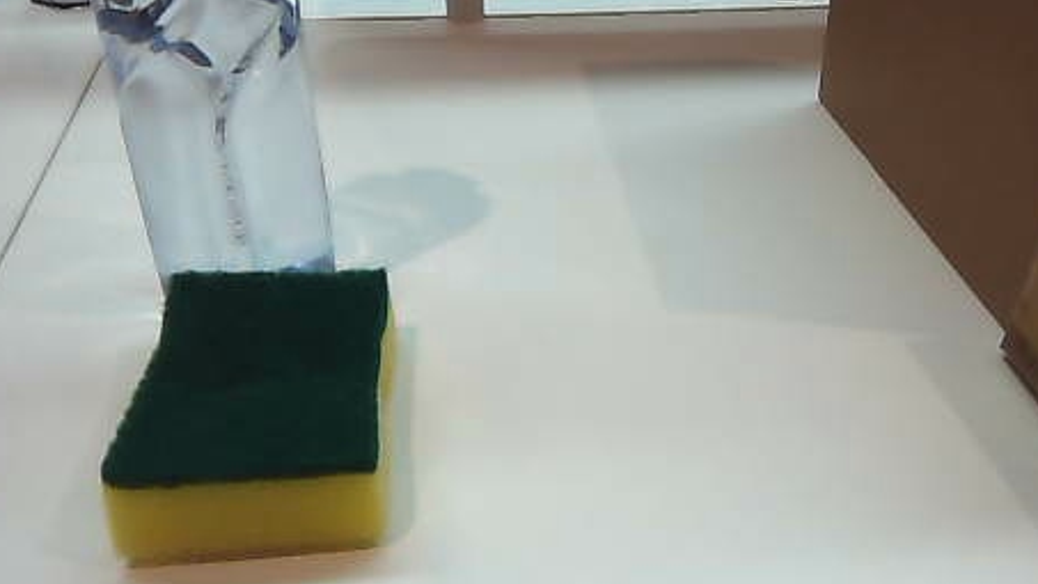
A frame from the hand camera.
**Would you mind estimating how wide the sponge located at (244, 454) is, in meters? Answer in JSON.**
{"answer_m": 0.069}

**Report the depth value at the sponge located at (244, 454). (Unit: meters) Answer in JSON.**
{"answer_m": 0.279}

